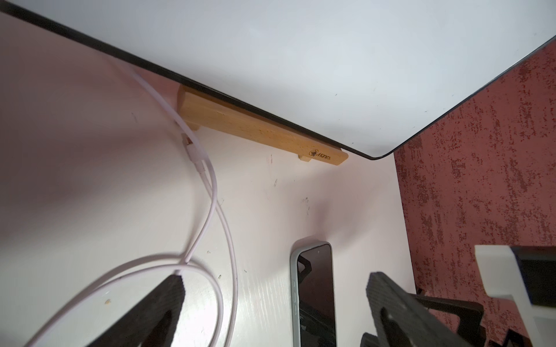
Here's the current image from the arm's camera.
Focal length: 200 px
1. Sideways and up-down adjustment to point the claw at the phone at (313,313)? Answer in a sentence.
Move the gripper 4.8 cm to the right and 17.8 cm down.
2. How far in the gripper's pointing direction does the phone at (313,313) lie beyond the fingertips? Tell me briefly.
About 8.4 cm along the axis.
